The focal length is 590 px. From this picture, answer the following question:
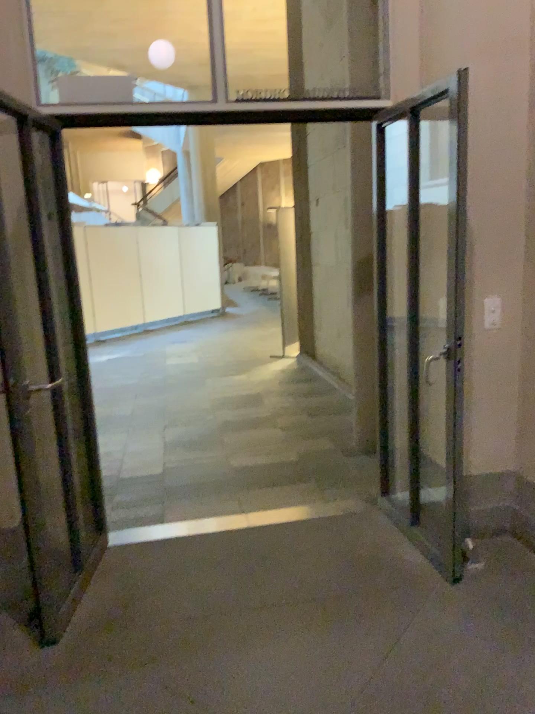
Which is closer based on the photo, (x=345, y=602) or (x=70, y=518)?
(x=345, y=602)

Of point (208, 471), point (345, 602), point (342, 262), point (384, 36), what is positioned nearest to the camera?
point (345, 602)

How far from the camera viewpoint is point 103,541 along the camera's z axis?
3.11 m

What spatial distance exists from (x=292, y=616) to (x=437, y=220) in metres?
1.89

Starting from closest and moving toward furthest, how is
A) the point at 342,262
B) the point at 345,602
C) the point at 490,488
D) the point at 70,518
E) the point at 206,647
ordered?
1. the point at 206,647
2. the point at 345,602
3. the point at 70,518
4. the point at 490,488
5. the point at 342,262

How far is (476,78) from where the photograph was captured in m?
2.66

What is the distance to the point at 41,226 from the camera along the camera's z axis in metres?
2.82

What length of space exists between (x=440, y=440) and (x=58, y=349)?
6.43ft

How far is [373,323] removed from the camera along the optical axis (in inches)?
150

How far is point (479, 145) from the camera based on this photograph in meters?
2.69

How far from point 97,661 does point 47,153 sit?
2189 mm

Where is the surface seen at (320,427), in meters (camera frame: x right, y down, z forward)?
(0.44, 0.64, 4.87)

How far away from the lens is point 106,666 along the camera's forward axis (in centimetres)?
223

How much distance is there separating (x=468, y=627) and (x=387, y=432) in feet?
4.07

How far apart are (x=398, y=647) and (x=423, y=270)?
1.68 metres

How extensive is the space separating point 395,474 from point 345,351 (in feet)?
5.18

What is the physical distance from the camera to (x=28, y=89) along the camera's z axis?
2.84 meters

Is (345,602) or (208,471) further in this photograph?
(208,471)

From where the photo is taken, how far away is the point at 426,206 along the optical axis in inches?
111

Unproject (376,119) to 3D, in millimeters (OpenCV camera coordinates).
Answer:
(544, -1134, 2936)

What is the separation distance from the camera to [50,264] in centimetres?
288

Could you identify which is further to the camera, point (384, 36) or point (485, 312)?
point (384, 36)

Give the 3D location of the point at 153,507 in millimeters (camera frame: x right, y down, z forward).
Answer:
(-675, 945, 3541)
